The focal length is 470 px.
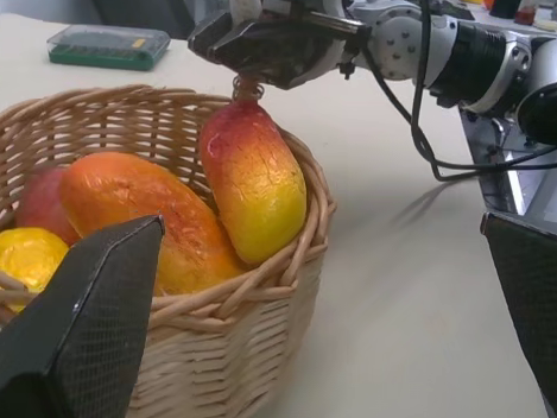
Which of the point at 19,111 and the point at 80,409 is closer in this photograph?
the point at 80,409

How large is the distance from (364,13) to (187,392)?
0.912 feet

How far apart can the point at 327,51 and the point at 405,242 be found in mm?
153

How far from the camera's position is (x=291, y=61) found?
0.288 m

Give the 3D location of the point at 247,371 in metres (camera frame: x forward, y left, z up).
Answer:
(0.197, 0.013, -0.068)

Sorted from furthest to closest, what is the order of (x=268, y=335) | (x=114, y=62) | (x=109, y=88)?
1. (x=114, y=62)
2. (x=109, y=88)
3. (x=268, y=335)

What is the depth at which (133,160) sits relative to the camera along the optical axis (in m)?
0.217

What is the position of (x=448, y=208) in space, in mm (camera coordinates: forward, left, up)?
(403, -145, 1)

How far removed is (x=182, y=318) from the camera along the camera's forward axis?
15.8 cm

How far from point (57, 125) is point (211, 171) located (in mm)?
112

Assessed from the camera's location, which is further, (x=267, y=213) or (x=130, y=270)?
(x=267, y=213)

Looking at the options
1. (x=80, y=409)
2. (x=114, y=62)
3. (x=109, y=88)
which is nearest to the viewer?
(x=80, y=409)

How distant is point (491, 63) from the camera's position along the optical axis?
34.8 cm

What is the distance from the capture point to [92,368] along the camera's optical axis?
2.54 inches

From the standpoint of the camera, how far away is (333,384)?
243 millimetres

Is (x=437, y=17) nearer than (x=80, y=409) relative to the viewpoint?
No

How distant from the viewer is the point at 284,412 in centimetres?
22.5

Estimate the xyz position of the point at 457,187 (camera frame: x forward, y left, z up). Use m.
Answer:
(0.434, -0.165, 0.021)

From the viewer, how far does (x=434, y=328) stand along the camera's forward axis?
285 millimetres

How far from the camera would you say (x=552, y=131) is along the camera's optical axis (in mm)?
349

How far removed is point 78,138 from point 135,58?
384mm

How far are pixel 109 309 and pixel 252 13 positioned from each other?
22.9cm

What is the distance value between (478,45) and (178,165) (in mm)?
237
